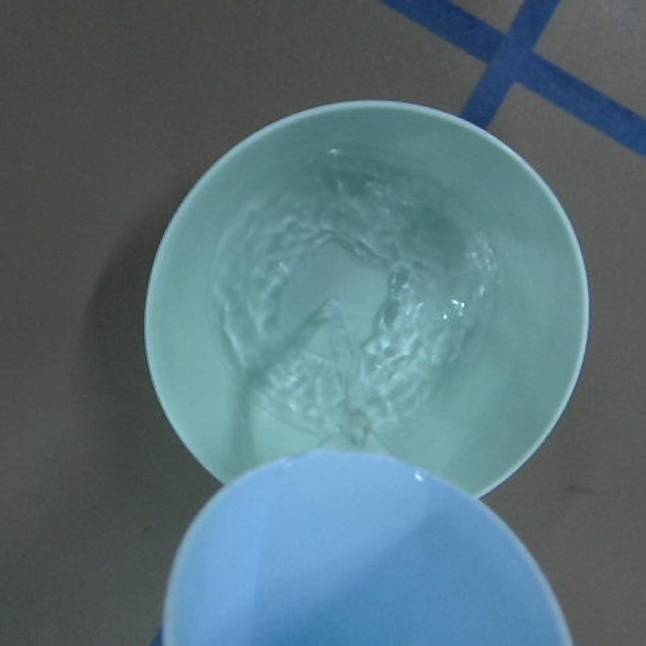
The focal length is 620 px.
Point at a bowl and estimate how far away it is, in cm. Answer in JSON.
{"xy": [369, 276], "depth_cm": 20.6}
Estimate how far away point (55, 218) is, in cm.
20.6
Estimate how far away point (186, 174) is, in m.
0.203
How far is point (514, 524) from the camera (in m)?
0.233
